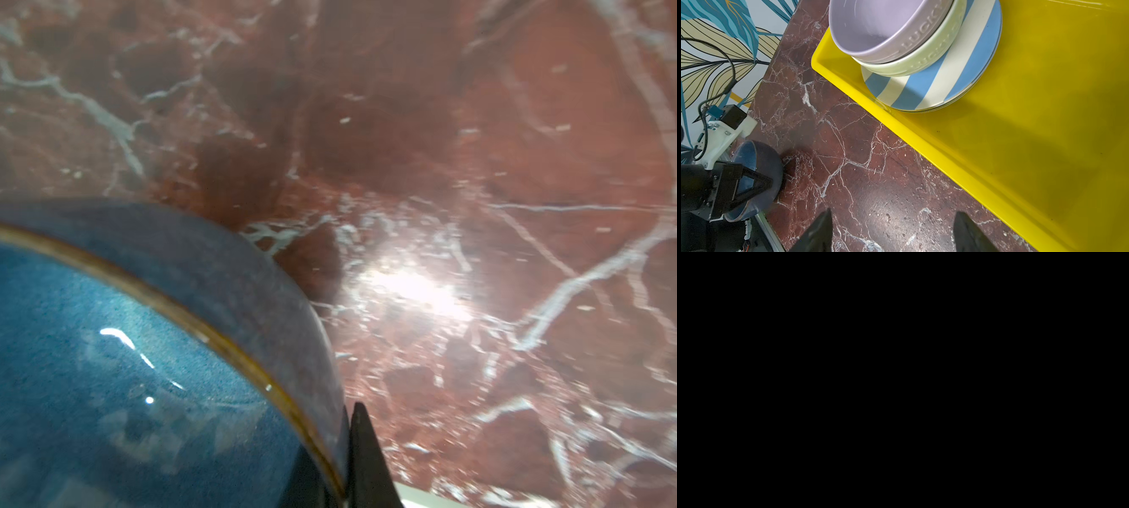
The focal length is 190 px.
Sideways, where's the pale green bowl at (933, 58) compared to the fingertips?
right 4.9 centimeters
Robot, how far forward along the tool axis is the striped plate at (948, 85) from your fingertips?
16.1 centimeters
Say whether the arm needs to shift left or right to align with the striped plate at (948, 85).
right
How far up or down in the gripper frame must the TCP shift to be aligned with the plastic bin at (1067, 91)?
up 0.9 centimeters
